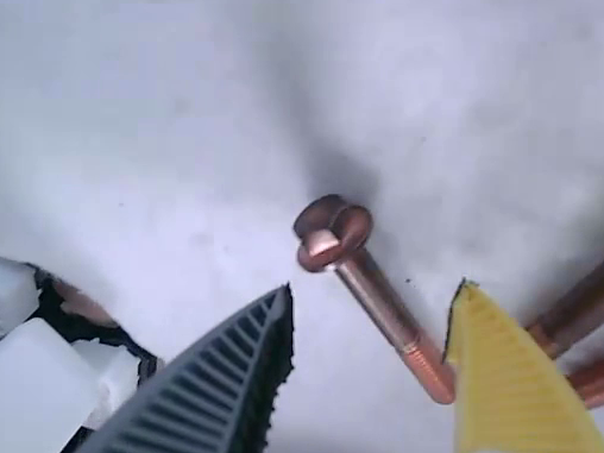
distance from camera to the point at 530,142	108 millimeters
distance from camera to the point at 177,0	119 millimeters
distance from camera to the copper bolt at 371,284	136 millimeters
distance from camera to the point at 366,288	136 millimeters
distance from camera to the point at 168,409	91 millimeters
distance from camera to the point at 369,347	167 millimeters
